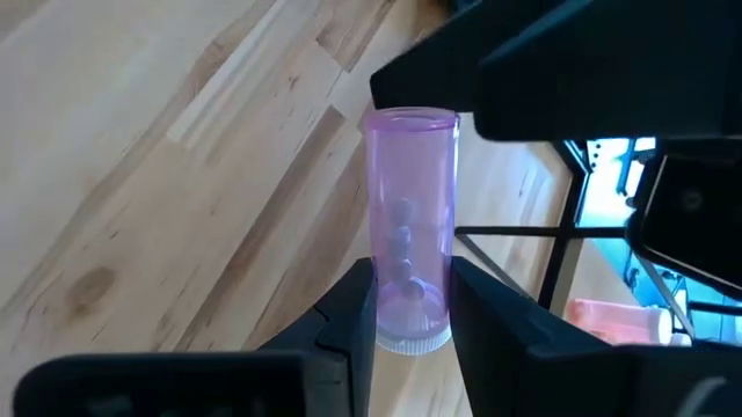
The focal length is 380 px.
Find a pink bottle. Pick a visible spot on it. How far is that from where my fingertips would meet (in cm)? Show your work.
Where the fingertips would meet: at (415, 272), depth: about 10.9 cm
Pink bottle: at (410, 132), depth: about 9.6 cm
Ahead = object depth - fingertip depth = 9.6 - 10.9 = -1.3 cm
Right of the fingertips: about -0.2 cm
Down from the fingertips: about -3.8 cm
Straight-line distance = sqrt(ahead^2 + right^2 + down^2) = sqrt((-1.3)^2 + (-0.2)^2 + (-3.8)^2) = 4.0 cm
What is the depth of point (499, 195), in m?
0.498
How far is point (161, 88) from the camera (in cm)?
26.2
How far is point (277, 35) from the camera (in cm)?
31.8
